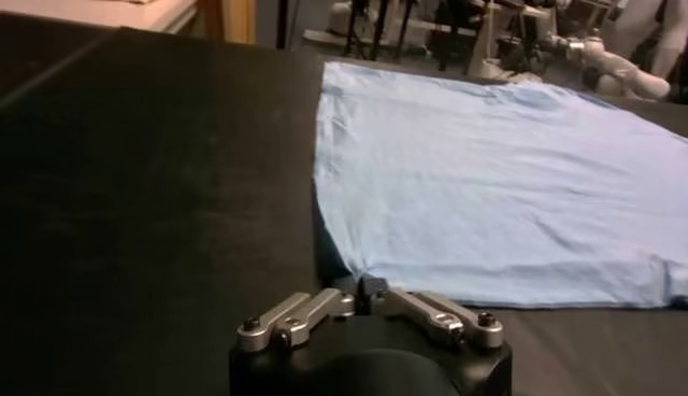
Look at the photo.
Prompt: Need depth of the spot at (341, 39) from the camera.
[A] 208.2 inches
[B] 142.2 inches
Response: [B] 142.2 inches

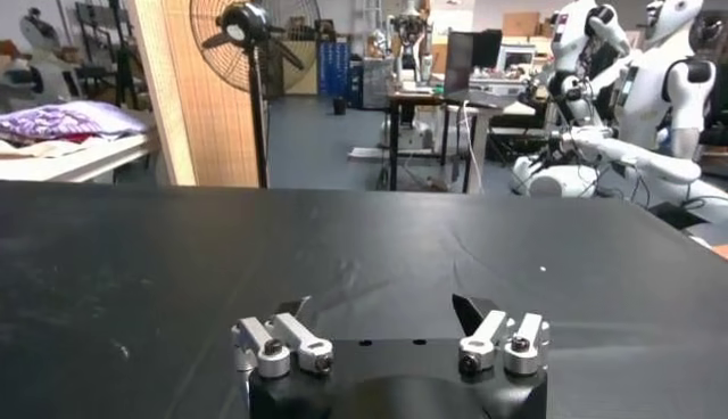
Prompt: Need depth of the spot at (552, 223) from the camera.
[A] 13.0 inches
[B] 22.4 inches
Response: [B] 22.4 inches

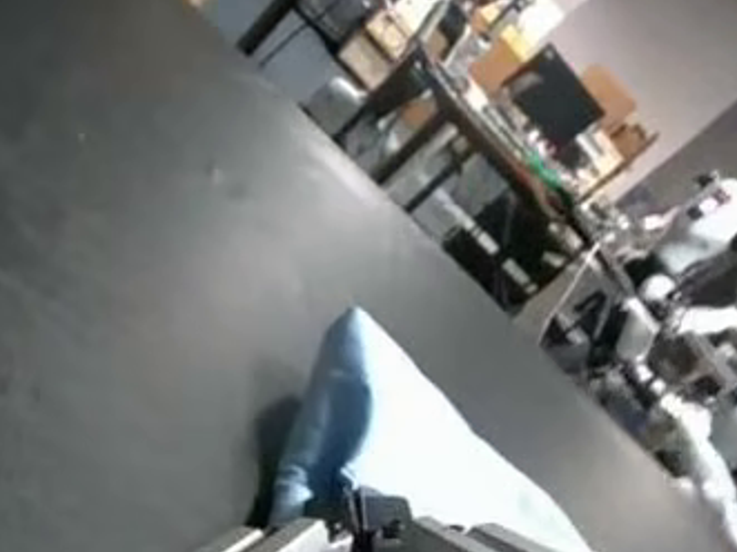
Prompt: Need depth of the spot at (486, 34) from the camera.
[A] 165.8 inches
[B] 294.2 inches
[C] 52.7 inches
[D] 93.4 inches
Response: [A] 165.8 inches

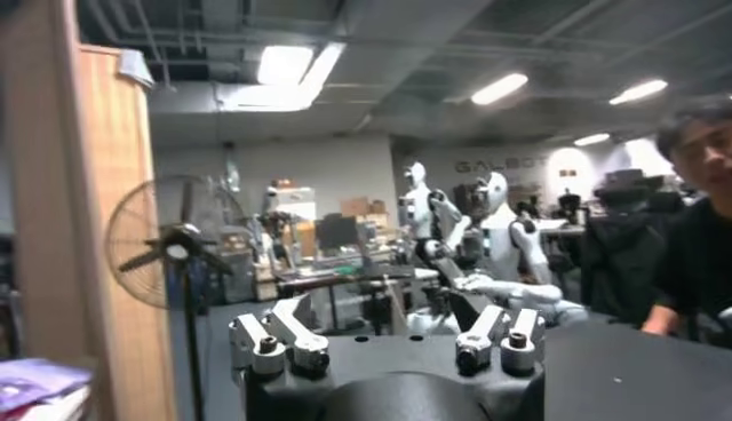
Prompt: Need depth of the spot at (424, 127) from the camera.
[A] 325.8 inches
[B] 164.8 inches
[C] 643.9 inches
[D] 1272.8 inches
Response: [A] 325.8 inches

